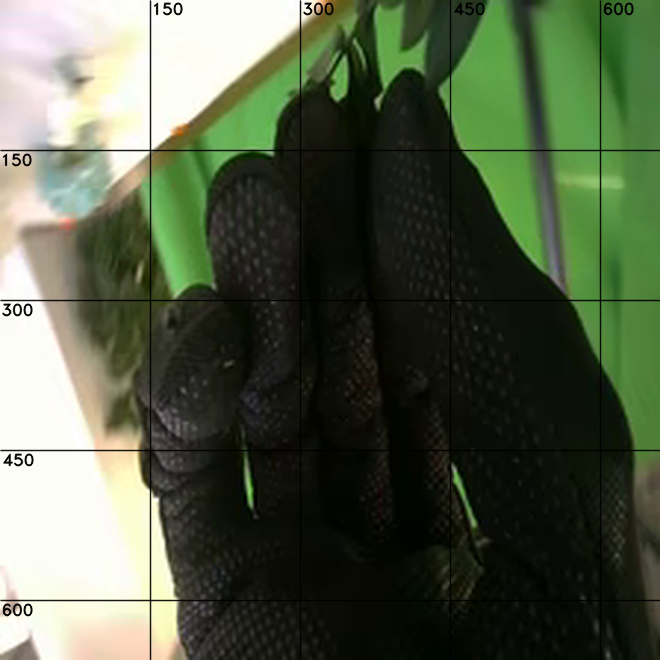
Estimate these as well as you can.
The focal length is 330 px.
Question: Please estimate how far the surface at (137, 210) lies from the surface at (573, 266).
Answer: The distance separating the surface at (137, 210) and the surface at (573, 266) is roughly 285 cm.

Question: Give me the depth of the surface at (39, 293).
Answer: The surface at (39, 293) lies at roughly 228 cm from the camera.

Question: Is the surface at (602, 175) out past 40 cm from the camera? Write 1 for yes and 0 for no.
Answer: 1

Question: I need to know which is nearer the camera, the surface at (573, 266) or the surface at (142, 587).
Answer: Comparing the surface at (573, 266) and the surface at (142, 587), the smaller distance from the camera belongs to the surface at (573, 266).

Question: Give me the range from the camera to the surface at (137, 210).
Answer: The surface at (137, 210) appears at a camera distance of 263 cm.

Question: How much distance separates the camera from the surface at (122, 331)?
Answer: The surface at (122, 331) appears at a camera distance of 266 cm.

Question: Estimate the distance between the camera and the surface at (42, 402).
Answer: The surface at (42, 402) is at a depth of 241 cm.

